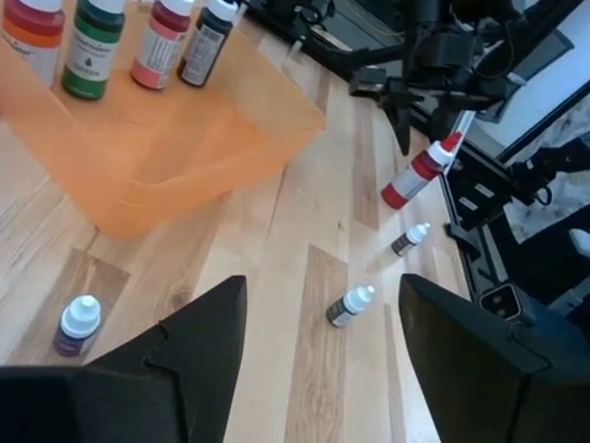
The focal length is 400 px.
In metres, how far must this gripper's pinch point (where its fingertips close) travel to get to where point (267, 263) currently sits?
0.239

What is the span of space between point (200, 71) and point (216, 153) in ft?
0.336

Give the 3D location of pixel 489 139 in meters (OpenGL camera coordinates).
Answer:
(1.714, 0.720, -3.515)

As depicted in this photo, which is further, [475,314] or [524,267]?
[524,267]

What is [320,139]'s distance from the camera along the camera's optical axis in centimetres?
54.1

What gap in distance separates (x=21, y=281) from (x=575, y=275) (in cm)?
244.5

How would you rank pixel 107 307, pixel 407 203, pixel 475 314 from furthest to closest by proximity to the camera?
1. pixel 407 203
2. pixel 107 307
3. pixel 475 314

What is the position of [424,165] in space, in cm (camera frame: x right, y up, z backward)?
(16.1, 6.9, -49.7)

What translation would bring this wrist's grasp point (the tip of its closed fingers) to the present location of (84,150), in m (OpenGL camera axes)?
(-0.137, 0.063, -0.130)

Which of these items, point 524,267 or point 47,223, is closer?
point 47,223

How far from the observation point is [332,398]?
0.974 ft

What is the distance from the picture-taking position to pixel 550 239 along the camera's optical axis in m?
2.380

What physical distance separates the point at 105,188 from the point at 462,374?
23.3 centimetres

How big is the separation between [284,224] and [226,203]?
0.200 feet

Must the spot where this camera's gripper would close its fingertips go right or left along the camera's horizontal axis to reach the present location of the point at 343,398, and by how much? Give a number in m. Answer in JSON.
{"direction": "right", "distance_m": 0.028}

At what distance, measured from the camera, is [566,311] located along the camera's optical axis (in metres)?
1.378

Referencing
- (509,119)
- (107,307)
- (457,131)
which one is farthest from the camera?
(509,119)

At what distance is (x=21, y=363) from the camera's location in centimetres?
20.4

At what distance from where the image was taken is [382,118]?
2.359ft

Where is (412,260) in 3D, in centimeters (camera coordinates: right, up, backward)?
(14.0, -4.6, -47.7)

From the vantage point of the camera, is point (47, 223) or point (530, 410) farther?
point (47, 223)

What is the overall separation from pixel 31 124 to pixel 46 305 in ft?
0.411

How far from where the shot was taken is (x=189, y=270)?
29.8 centimetres

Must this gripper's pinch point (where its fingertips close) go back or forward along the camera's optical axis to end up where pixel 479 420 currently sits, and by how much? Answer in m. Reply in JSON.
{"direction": "back", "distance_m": 0.040}

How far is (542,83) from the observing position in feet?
10.974

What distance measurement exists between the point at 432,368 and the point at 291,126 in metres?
0.384

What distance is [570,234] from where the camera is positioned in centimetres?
118.8
